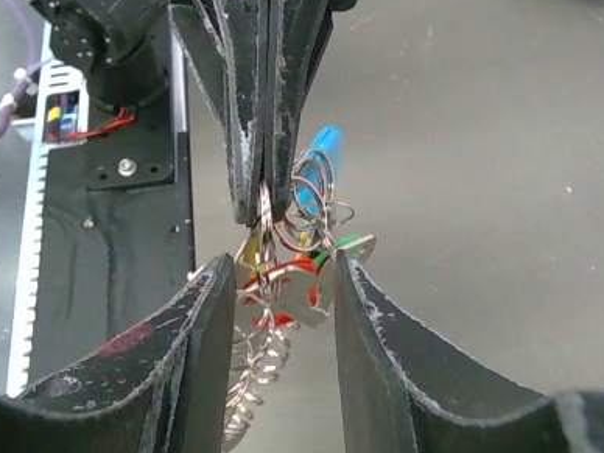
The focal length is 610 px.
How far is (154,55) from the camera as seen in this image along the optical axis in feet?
1.591

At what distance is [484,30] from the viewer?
1.742 feet

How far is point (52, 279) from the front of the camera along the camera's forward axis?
443mm

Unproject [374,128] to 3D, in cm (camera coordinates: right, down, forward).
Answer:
(5.9, -8.0, 49.2)

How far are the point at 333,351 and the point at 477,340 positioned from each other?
0.316 feet

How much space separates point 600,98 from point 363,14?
21.5 cm

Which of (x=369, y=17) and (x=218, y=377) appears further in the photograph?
(x=369, y=17)

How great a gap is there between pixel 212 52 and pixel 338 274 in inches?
3.21

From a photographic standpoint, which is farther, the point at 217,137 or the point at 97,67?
the point at 217,137

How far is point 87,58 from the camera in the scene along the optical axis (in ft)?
1.370

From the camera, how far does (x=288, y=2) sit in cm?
13.7

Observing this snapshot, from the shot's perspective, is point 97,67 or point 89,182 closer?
point 97,67

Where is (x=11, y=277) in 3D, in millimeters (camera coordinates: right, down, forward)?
(-212, 37, 446)

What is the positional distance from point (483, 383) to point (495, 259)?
14.87 inches

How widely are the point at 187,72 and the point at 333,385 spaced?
0.294m

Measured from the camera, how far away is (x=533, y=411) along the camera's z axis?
0.038 meters

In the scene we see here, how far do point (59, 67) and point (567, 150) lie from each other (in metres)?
0.437

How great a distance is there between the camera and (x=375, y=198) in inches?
18.28

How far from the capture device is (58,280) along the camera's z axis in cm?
44.3

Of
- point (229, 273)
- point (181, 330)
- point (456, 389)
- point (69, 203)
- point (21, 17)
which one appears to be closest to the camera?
point (456, 389)

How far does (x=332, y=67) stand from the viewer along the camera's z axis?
0.521 meters

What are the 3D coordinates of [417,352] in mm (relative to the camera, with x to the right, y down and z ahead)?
(17, 18, 90)

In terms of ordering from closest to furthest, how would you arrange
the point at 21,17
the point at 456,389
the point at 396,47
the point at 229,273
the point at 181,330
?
the point at 456,389, the point at 181,330, the point at 229,273, the point at 396,47, the point at 21,17
